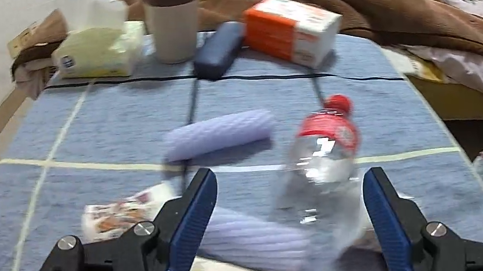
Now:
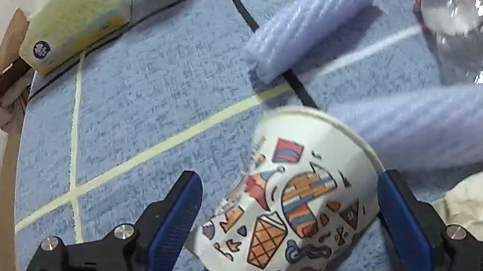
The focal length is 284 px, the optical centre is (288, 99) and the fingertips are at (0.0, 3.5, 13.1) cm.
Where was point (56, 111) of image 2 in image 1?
[60, 109]
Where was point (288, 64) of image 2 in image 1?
[186, 156]
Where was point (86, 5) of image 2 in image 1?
[106, 52]
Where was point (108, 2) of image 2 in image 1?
[121, 56]
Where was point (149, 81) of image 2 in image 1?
[118, 125]
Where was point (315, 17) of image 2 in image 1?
[211, 135]
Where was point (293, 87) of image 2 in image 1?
[183, 171]
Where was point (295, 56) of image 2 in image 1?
[192, 153]
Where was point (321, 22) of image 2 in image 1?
[215, 139]
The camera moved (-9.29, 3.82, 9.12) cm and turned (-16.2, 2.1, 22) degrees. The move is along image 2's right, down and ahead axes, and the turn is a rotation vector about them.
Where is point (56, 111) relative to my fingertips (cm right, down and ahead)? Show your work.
In image 1: (60, 109)
Lens distortion: too large to triangulate
Estimated depth ~ 19.2 cm
Right of the camera ~ -21.0 cm
Down from the camera ~ 1.0 cm
From the fingertips = (right, down, depth) - fingertips = (-21.0, 1.0, 19.2) - (0.0, 3.5, 13.1) = (-21.0, -2.5, 6.1) cm
Would closing now pinch that exact spot? no
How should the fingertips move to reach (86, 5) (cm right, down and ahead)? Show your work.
In image 1: (106, 52)
Lens distortion: too large to triangulate
Estimated depth ~ 21.1 cm
Right of the camera ~ -19.5 cm
Down from the camera ~ -9.1 cm
From the fingertips = (right, down, depth) - fingertips = (-19.5, -9.1, 21.1) - (0.0, 3.5, 13.1) = (-19.5, -12.6, 8.0) cm
Would closing now pinch that exact spot? no
